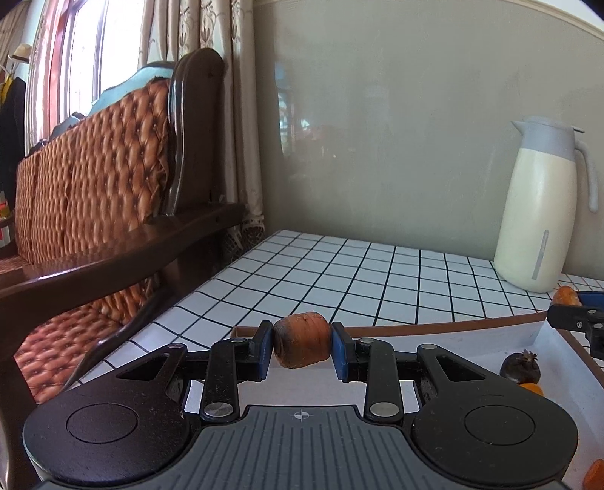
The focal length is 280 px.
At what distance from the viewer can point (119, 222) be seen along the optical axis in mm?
504

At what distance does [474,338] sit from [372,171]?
39.8 centimetres

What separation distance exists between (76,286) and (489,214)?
67.3 centimetres

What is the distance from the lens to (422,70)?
411 millimetres

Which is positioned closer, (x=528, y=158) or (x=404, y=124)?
(x=528, y=158)

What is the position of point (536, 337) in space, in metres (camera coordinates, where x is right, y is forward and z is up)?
(0.264, 0.227, -0.086)

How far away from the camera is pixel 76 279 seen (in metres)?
0.25

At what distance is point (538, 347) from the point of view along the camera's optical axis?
8.97 inches

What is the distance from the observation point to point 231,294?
0.37 m

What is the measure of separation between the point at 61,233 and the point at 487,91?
3.875ft

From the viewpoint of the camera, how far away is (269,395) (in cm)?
21.8

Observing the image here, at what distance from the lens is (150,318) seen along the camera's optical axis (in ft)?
1.44

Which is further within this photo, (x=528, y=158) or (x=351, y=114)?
(x=351, y=114)

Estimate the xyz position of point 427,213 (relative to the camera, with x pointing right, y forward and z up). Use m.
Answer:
(0.249, 0.518, 0.094)

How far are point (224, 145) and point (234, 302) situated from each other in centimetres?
37.0

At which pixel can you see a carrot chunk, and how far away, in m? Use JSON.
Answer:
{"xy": [301, 343], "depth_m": 0.128}

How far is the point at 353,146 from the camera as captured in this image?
52.7 centimetres

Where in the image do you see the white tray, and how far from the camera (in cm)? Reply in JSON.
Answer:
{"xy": [490, 332], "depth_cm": 22.3}

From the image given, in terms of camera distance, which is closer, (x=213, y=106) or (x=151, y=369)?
(x=151, y=369)
